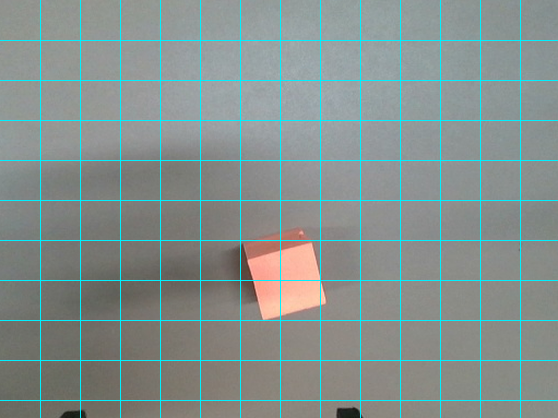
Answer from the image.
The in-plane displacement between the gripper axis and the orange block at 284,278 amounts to 5 centimetres right and 2 centimetres up.
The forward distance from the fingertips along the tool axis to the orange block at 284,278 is 21 centimetres.
